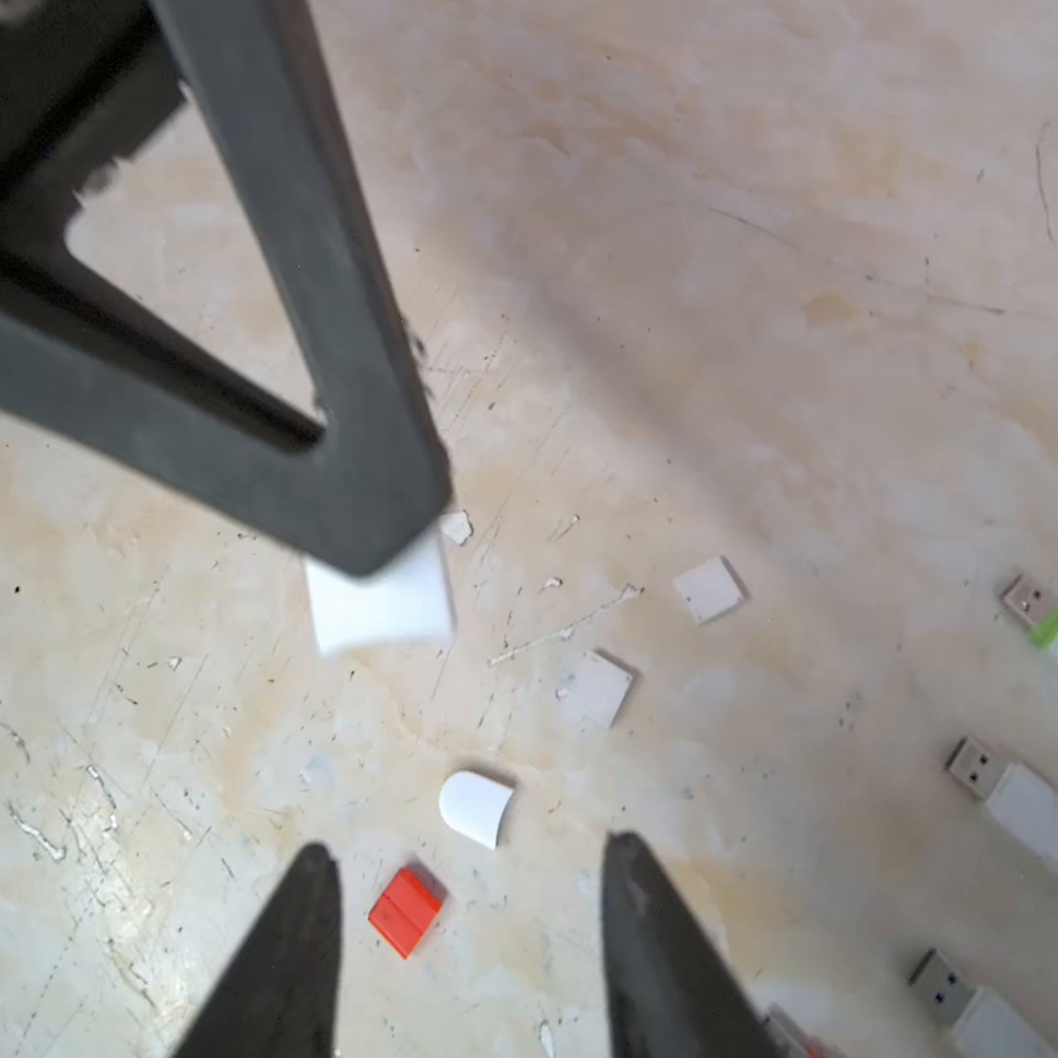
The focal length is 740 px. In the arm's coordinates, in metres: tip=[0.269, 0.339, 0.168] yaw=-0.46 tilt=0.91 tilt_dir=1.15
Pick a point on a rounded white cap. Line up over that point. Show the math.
Rounded white cap: pixel (477, 810)
Going straight down, the gripper lands at: (496, 856)
Gap right in the image ~ -0.006 m
Gap up in the image ~ 0.012 m
Image right, in the arm's axes = (cos(yaw), sin(yaw)) = (cos(-0.46), sin(-0.46)) = (0.896, -0.444)
Image up, in the arm's axes = (-sin(yaw), cos(yaw)) = (0.444, 0.896)
Move = gap right * image right + gap up * image up = -0.006 * (0.896, -0.444) + 0.012 * (0.444, 0.896) = (0.000, 0.013) m
Goal = tip + move = (0.269, 0.339) + (0.000, 0.013) = (0.269, 0.352) m
Distance to move = sqrt(0.000**2 + 0.013**2) = 0.013 m
Lined up already (within 0.02 m)? 0.013 < 0.02, so yes
